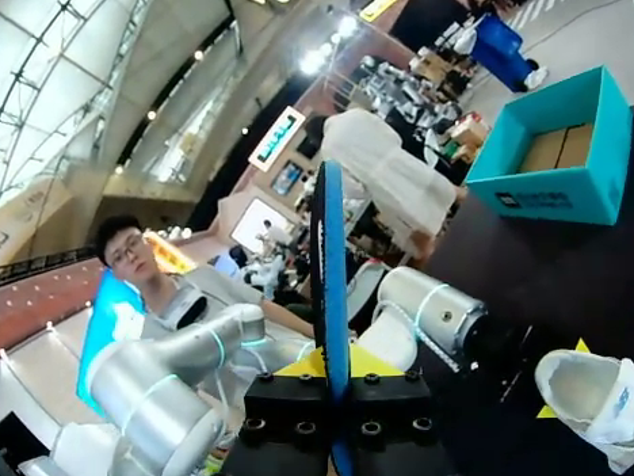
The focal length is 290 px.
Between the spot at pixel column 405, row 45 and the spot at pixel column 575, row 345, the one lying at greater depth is the spot at pixel column 405, row 45.
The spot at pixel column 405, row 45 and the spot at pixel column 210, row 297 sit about 634.6 centimeters from each other.
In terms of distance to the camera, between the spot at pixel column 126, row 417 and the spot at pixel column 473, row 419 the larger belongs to the spot at pixel column 473, row 419.
